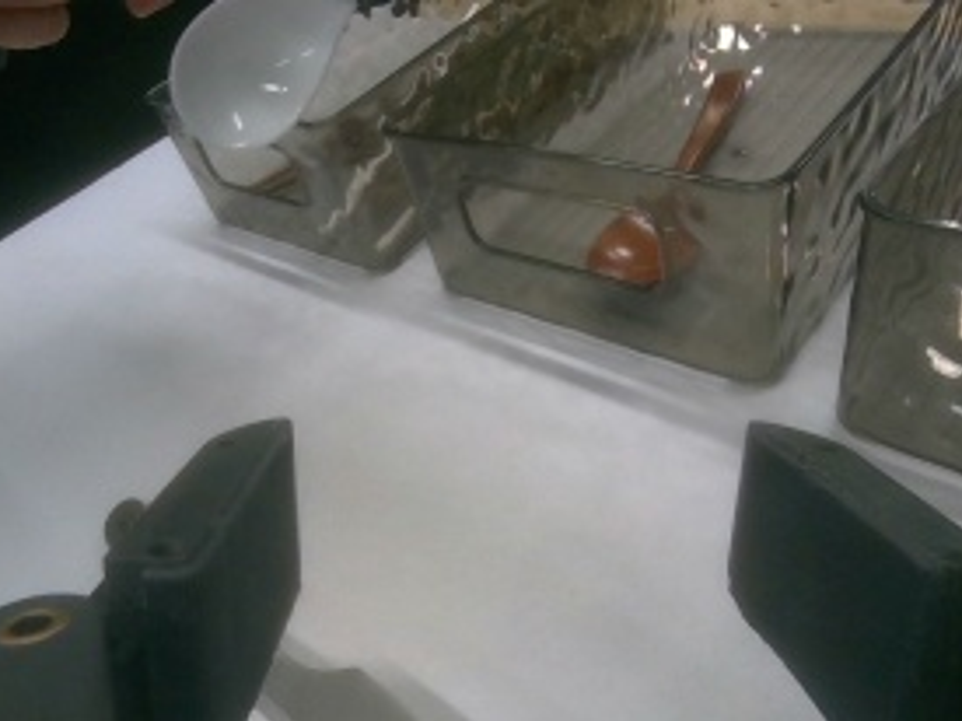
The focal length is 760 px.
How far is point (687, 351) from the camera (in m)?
0.26
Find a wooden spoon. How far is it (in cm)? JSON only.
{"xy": [624, 253], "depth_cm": 29.0}
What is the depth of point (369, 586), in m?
0.24
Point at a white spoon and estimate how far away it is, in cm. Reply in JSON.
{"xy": [253, 47], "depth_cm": 23.9}
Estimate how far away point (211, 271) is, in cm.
40.2
